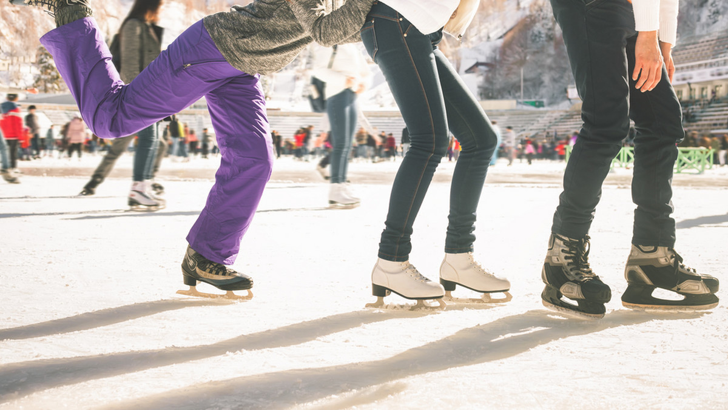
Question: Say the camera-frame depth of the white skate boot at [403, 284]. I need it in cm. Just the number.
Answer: 279

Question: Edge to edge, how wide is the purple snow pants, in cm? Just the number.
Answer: 44

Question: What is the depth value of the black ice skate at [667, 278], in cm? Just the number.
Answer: 286

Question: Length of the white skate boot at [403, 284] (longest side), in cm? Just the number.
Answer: 23

